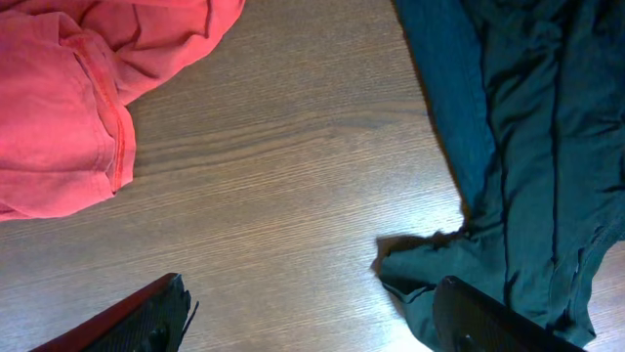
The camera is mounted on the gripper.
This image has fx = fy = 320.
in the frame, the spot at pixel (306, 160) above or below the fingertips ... above
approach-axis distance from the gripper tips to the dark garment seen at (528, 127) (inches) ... 8.0
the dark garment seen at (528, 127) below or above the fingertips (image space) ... above
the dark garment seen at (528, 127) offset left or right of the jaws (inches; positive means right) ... 7.7
